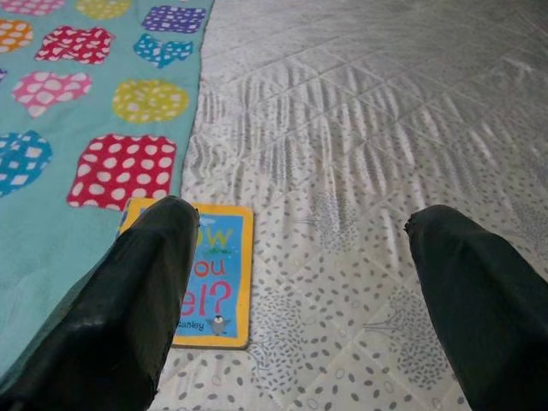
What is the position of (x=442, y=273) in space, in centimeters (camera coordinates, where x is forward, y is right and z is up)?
(8.4, 4.1, -1.7)

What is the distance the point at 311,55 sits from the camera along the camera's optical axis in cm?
78.5

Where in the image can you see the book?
[209,277]

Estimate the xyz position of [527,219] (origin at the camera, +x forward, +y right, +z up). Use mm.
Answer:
(529, 387, -25)

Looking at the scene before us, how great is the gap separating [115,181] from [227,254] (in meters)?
0.202

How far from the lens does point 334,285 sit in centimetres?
42.9

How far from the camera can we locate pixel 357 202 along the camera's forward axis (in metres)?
0.517

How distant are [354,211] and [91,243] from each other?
1.162ft

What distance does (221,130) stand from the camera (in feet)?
1.951

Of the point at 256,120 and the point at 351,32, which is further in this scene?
the point at 351,32

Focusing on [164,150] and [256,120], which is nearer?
[164,150]

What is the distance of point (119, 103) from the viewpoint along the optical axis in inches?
23.86

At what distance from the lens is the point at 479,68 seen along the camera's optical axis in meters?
0.837

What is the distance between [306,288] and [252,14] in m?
0.763

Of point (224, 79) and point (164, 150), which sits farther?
point (224, 79)

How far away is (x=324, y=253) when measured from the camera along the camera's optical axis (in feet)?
1.501

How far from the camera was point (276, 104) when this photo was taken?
2.152ft

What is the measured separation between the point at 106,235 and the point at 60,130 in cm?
22.9
